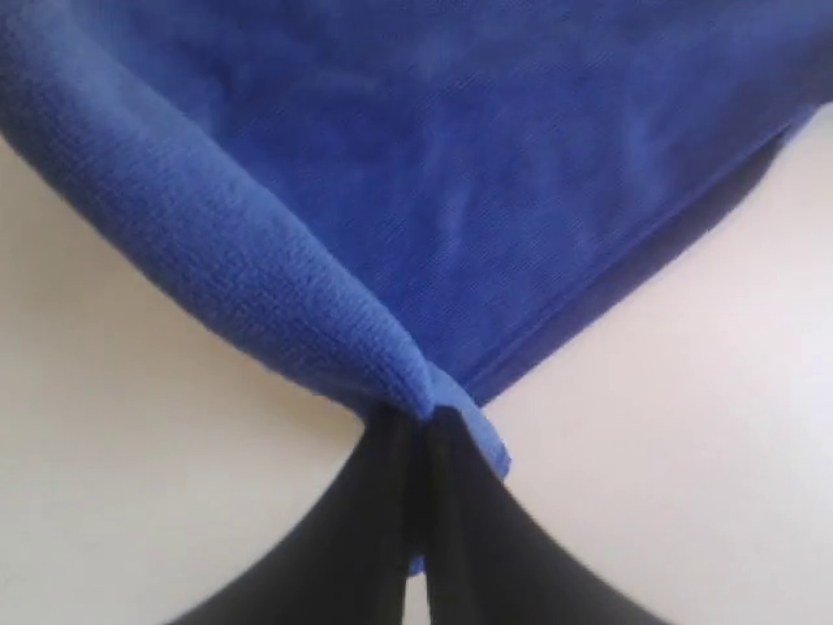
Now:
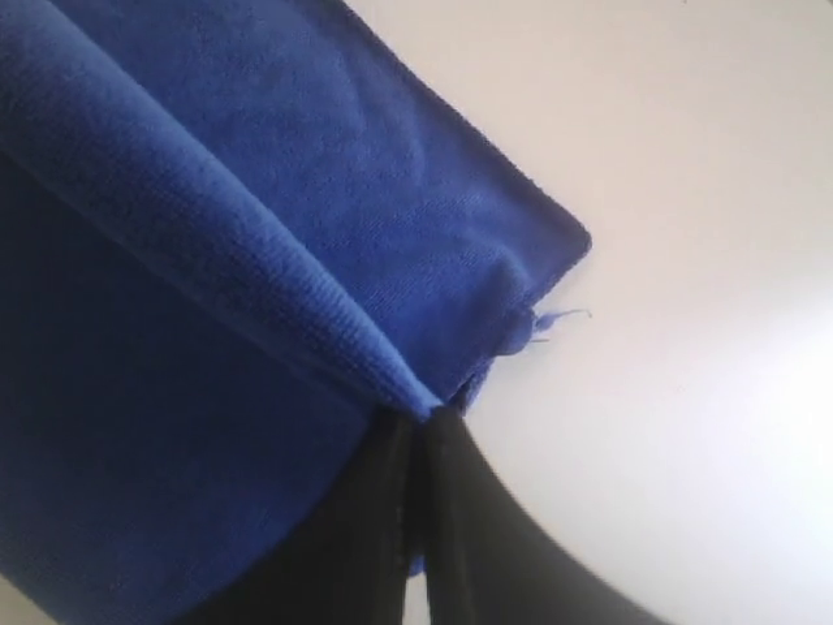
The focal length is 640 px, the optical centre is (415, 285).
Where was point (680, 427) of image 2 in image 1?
out of view
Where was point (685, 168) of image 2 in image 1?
out of view
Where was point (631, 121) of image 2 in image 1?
out of view
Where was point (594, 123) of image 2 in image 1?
out of view
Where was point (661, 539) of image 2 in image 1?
out of view
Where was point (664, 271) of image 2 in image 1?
out of view
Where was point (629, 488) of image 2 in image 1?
out of view
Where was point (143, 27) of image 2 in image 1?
out of view
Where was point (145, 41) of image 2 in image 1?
out of view
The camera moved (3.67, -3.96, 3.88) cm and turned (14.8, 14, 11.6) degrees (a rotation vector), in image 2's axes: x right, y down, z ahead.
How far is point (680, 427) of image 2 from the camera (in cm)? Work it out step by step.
Match in image 1: out of view, so can't triangulate
Depth ≈ 24.0 cm
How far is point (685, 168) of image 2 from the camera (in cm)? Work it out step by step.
Match in image 1: out of view, so can't triangulate
Depth ≈ 28.3 cm
